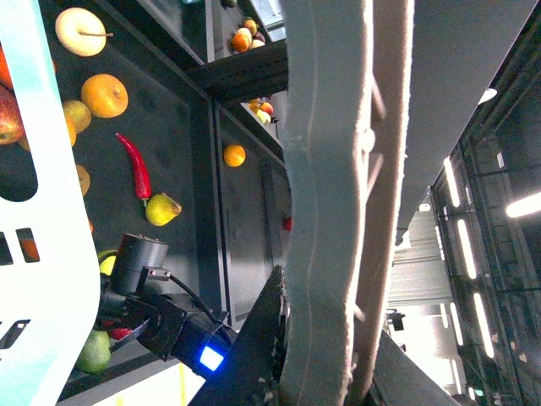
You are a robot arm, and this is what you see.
**Question:** How far off is the spot at (82, 222) from whoever took this picture in centimetres?
**Answer:** approximately 21.9 cm

**Question:** Estimate how far from the lens the spot at (28, 79) is. (in centimetres)
**Answer:** approximately 19.5 cm

**Question:** Which object has the greater depth, the spot at (1, 152) or the red chili at (135, 165)?
**Answer:** the red chili at (135, 165)

**Question:** What distance is the spot at (271, 76) from the camera at in centimetres?
**Answer:** approximately 103.0 cm

**Question:** Work out how far the spot at (22, 390) is from the camera's viewpoint. (in centimetres)
**Answer:** approximately 20.3 cm

**Question:** what is distance of the spot at (130, 298) to the camera
(in centimetres)
**Answer:** approximately 39.5 cm

**Question:** what is distance of the spot at (369, 370) to the camera
(in centimetres)
**Answer:** approximately 6.2 cm

